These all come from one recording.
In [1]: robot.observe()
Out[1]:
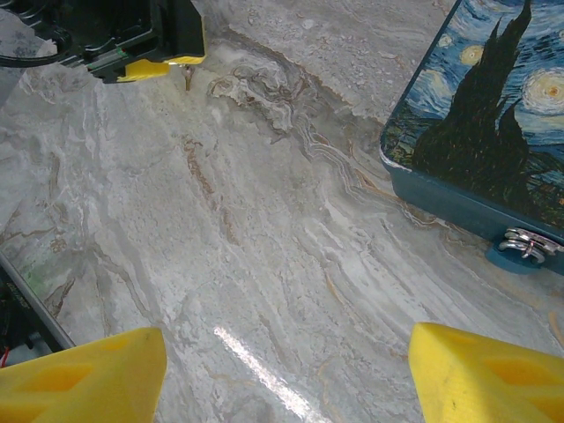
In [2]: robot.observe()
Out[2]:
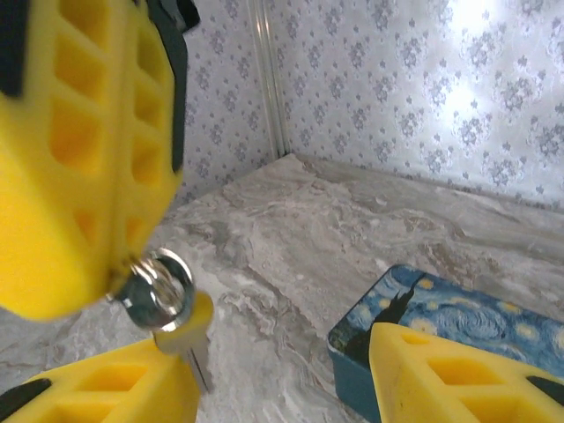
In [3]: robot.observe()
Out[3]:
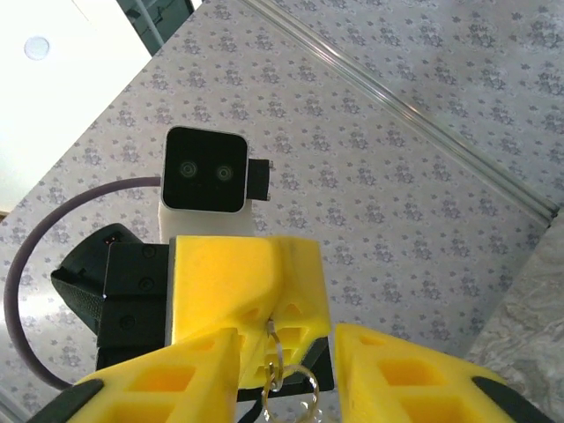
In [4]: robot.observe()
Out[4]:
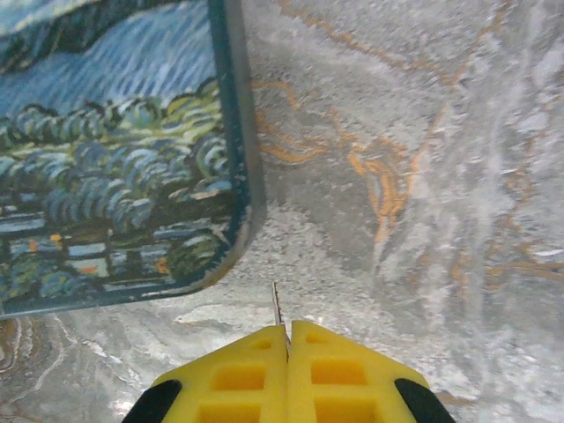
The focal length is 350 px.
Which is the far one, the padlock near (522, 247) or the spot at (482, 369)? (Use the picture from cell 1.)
padlock near (522, 247)
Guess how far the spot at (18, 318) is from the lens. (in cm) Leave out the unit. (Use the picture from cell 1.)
34.0
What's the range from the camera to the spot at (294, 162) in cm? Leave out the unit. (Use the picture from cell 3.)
78.6
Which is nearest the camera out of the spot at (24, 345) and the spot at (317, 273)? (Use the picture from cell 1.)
spot at (317, 273)
